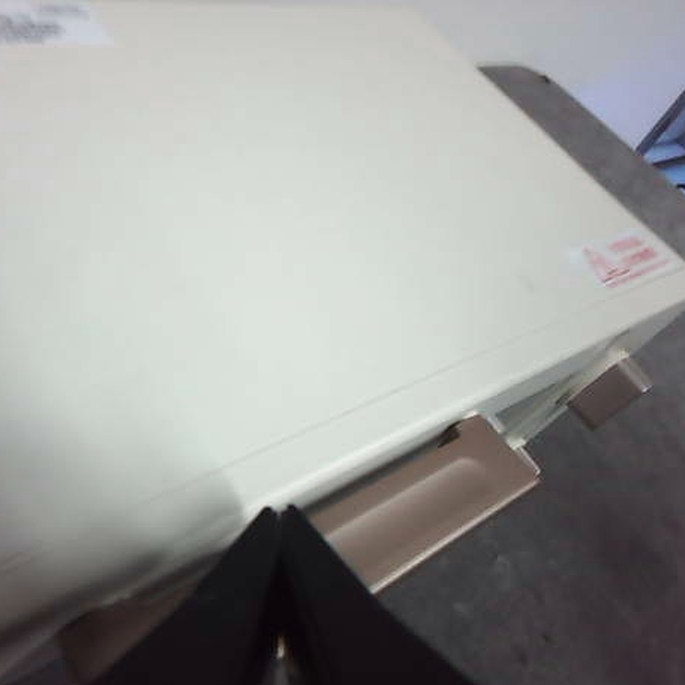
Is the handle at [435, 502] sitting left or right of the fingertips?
right
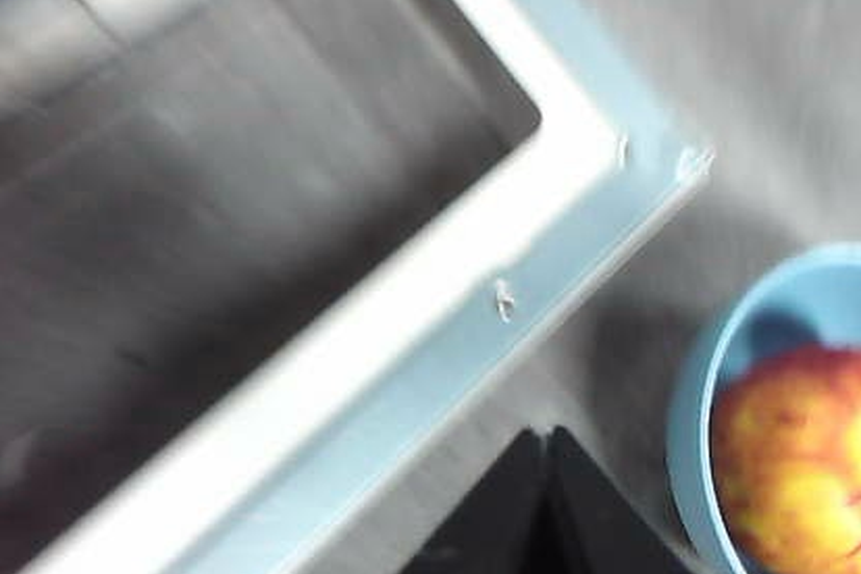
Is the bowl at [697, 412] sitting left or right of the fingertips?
right
